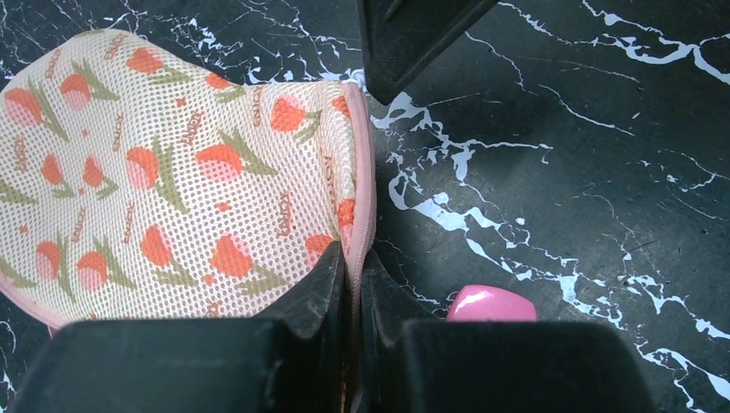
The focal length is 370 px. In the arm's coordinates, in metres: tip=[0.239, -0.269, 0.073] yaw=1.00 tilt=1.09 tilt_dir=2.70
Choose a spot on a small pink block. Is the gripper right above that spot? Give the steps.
Small pink block: pixel (485, 303)
Where the gripper would land: (383, 265)
Gap right in the picture ≈ 0.052 m
Gap up in the picture ≈ -0.020 m
Picture right, in the arm's axes = (cos(yaw), sin(yaw)) = (cos(1.00), sin(1.00)) = (0.540, 0.841)
Picture up, in the arm's axes = (-sin(yaw), cos(yaw)) = (-0.841, 0.540)
Move = gap right * picture right + gap up * picture up = 0.052 * (0.540, 0.841) + (-0.020) * (-0.841, 0.540) = (0.045, 0.033) m
Target = tip + move = (0.239, -0.269) + (0.045, 0.033) = (0.284, -0.236) m
Length of the move = sqrt(0.045^2 + 0.033^2) = 0.056 m
Lined up (within 0.02 m)? 0.056 >= 0.02, so no
